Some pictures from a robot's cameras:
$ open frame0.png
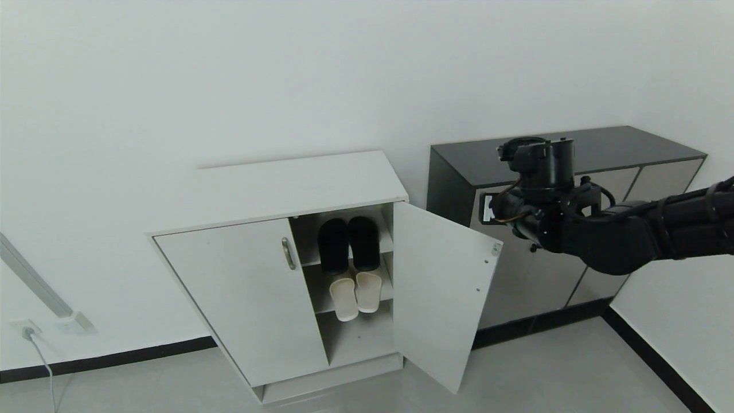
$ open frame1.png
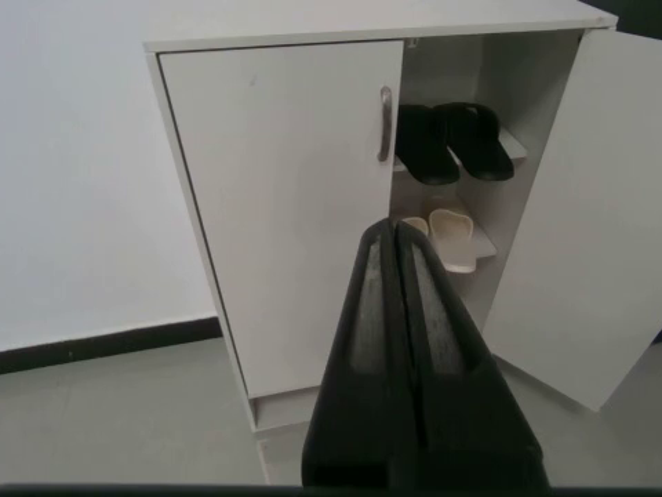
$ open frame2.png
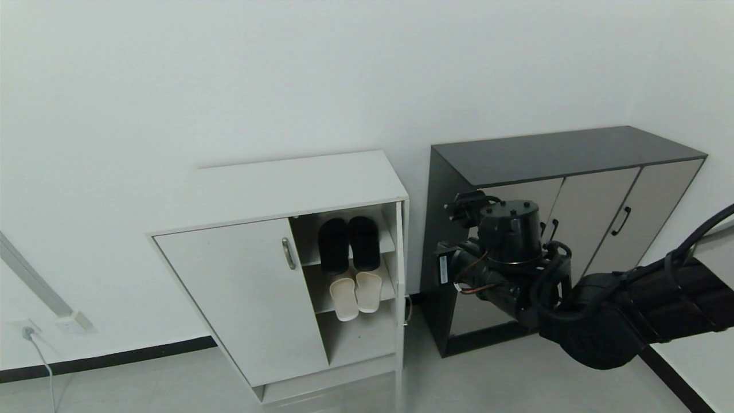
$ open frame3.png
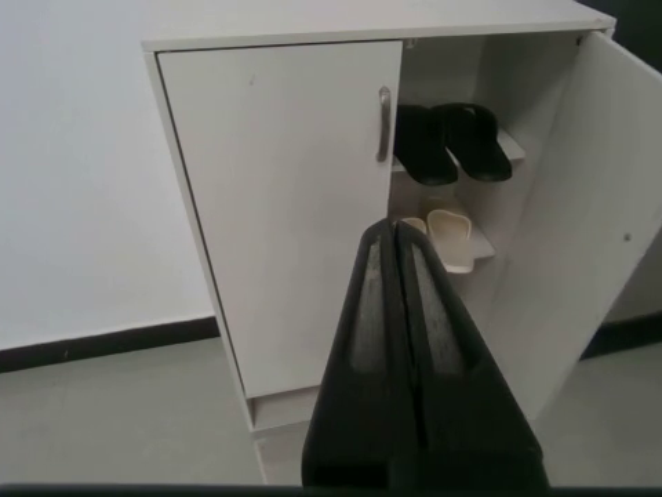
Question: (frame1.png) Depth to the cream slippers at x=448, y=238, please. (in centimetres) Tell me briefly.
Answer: 70.7 centimeters from the camera.

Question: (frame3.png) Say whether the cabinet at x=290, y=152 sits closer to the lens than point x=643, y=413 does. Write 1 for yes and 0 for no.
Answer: 1

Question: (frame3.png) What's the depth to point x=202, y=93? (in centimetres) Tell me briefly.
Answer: It's about 38.7 centimeters away.

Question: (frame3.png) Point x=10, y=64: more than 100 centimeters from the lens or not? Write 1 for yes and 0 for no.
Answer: 0

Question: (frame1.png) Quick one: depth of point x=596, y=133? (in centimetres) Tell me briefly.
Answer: Somewhere near 48.0 centimeters.

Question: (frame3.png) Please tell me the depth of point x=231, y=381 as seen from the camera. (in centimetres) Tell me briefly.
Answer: Close to 86.4 centimeters.

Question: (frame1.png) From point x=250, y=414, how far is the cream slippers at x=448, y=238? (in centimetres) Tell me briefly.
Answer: Estimated: 42.4 centimeters.

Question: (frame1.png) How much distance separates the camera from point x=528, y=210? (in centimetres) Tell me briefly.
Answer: The depth is 57.7 centimeters.

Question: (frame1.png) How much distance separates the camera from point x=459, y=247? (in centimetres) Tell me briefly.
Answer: Roughly 69.3 centimeters from the viewpoint.

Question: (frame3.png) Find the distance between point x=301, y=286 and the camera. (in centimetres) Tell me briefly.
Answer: Close to 56.6 centimeters.

